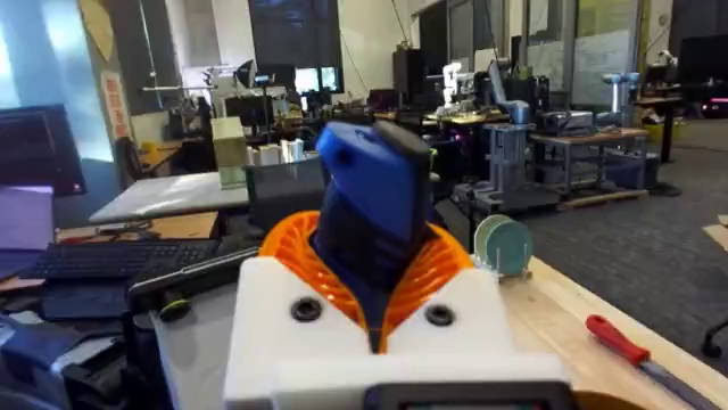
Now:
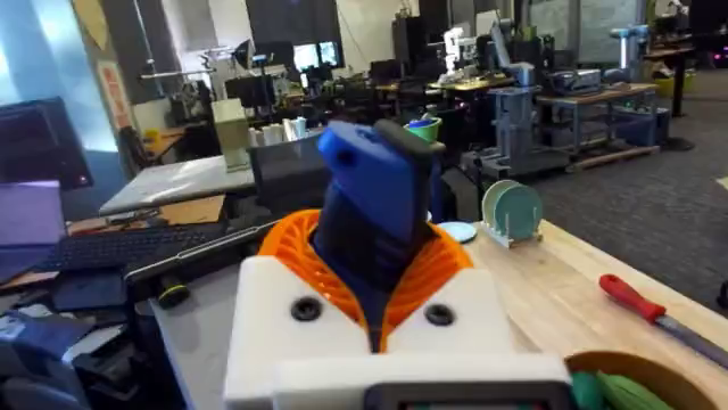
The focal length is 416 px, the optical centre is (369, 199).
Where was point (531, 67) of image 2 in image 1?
[526, 106]
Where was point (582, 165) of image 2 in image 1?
[573, 205]
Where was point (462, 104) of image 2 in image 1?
[457, 136]
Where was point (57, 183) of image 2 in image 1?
[50, 190]
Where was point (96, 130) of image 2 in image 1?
[93, 138]
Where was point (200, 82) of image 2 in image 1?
[201, 98]
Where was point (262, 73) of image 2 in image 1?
[263, 93]
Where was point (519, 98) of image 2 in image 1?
[513, 134]
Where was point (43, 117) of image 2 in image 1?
[44, 123]
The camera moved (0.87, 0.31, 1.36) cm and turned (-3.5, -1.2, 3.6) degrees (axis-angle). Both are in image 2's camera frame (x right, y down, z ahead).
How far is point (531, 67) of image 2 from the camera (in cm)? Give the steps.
Same point in image 1: (526, 106)
Lens distortion: small
Corrected for the turn = (526, 106) rotated by (3.5, 1.2, -3.6) degrees = (532, 68)
Parallax in x = 532 - 531 = 1 px, too small to triangulate
Estimated depth ~ 408.7 cm
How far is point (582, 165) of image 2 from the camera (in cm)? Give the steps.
Same point in image 1: (573, 205)
Lens distortion: small
Corrected for the turn = (573, 205) rotated by (3.5, 1.2, -3.6) degrees = (583, 166)
Parallax in x = 583 - 582 = 1 px, too small to triangulate
Estimated depth ~ 424.3 cm
